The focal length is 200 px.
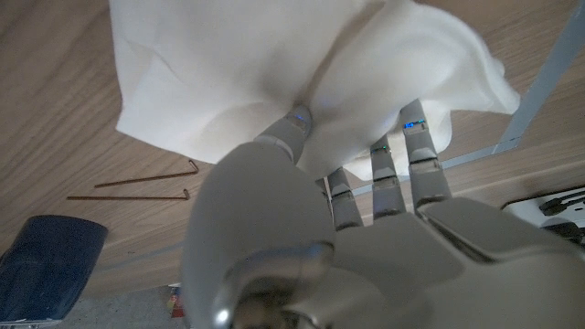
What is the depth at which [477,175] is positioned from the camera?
206 mm

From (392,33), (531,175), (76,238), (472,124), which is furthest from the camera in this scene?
(76,238)

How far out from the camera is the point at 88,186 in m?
0.183

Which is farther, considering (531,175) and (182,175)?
(531,175)

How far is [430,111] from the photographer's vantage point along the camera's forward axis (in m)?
0.125

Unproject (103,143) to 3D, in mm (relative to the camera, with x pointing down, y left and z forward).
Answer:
(-21, 136, 145)

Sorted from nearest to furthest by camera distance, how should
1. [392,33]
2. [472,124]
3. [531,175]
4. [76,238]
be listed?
[392,33], [472,124], [531,175], [76,238]

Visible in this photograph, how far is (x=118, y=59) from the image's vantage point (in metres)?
0.099

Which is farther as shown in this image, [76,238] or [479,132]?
[76,238]

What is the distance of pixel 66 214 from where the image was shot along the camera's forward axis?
0.711ft

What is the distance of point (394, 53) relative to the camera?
99mm

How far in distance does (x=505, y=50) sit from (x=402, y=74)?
0.201ft

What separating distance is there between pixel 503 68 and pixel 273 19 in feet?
0.440

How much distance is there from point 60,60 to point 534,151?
0.344 metres

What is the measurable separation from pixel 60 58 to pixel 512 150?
321 millimetres

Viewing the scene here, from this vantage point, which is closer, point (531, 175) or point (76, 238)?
point (531, 175)

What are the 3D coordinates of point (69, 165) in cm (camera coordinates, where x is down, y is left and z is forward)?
(-0.6, 17.8, 16.1)

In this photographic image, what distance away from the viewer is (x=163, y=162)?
16.3 cm

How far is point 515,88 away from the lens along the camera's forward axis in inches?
5.10

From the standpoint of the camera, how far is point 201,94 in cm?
11.7

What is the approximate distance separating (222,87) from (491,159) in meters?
0.235

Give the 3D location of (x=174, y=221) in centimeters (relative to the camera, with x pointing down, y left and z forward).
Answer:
(5.2, 14.3, 24.3)

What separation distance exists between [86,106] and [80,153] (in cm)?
5.0
